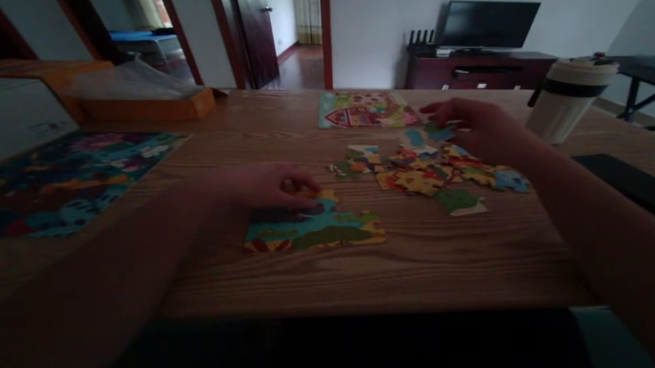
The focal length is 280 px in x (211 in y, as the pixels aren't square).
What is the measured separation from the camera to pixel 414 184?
40.1 cm

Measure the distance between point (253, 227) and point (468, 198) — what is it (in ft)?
0.929

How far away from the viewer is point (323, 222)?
35.3cm

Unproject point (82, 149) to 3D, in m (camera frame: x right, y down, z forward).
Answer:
(-0.427, -0.083, 0.531)

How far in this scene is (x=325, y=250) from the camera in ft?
1.041

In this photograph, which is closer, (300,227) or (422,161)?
(300,227)

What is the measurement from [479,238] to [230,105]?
679 mm

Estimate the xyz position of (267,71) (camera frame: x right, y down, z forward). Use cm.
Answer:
(-67.5, -168.3, 309.7)

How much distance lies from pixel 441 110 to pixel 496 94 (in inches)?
29.35

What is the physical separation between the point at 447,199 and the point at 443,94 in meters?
0.614

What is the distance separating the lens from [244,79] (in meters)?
2.786

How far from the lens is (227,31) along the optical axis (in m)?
2.310

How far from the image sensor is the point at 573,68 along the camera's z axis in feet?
1.281

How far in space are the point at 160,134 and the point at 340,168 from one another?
383mm

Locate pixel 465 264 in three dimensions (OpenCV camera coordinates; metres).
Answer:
(0.144, 0.111, 0.296)

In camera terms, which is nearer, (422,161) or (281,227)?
(281,227)

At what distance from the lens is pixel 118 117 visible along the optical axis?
0.623 metres

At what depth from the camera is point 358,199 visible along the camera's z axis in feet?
1.267

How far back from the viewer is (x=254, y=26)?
262.5 centimetres

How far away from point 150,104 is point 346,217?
55.0 centimetres
